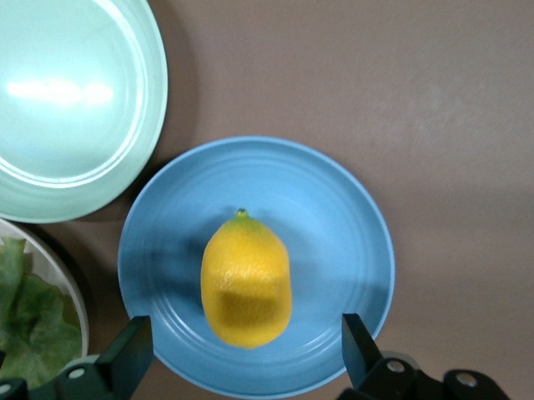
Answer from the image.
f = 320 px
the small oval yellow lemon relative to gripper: Left 2 millimetres, up 10 millimetres, forward 28 millimetres
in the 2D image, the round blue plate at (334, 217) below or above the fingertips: Above
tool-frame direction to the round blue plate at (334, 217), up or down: Up
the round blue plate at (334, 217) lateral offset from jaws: Right 59 millimetres
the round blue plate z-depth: 236 millimetres
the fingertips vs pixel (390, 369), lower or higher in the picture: Higher
